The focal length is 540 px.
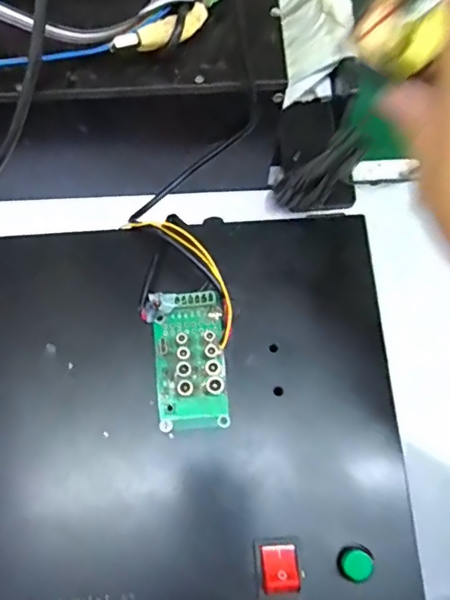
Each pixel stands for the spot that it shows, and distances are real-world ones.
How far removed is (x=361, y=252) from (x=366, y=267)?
0.41 inches

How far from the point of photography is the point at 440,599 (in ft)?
1.083

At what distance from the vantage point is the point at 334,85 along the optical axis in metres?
0.428

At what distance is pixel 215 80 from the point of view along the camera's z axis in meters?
0.317

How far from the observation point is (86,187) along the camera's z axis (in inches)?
15.35

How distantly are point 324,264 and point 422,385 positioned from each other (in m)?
0.179

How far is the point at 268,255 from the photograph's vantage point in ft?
1.101

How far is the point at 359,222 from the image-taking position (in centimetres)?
34.6

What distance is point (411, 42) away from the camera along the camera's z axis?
0.223 meters

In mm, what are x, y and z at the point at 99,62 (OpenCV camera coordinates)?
(-72, -131, 315)

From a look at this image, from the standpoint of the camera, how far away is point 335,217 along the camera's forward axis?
1.136 ft

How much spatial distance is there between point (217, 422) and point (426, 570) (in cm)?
19.0

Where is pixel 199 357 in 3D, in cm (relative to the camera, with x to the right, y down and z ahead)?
(-1.5, 3.5, 30.7)

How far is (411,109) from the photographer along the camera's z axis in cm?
22.9

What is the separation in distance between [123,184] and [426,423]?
11.59 inches

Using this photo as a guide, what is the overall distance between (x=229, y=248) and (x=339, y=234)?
6.8cm

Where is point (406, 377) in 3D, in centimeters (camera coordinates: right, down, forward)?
(15.2, 6.8, 45.9)
